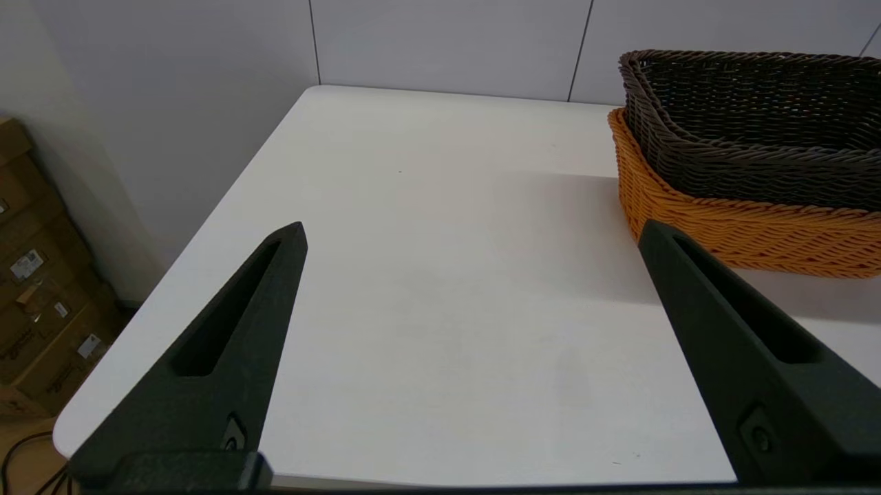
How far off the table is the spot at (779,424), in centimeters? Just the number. 20.8
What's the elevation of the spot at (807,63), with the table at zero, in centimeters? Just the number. 14.8
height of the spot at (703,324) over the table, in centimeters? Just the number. 20.3
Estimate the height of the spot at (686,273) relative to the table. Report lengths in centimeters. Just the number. 20.7
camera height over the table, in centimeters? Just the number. 27.3
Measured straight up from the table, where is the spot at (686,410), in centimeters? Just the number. 0.0
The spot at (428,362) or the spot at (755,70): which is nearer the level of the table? spot at (428,362)
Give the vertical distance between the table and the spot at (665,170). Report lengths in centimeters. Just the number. 9.0
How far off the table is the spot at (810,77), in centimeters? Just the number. 13.5
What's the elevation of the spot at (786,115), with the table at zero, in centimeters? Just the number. 9.6
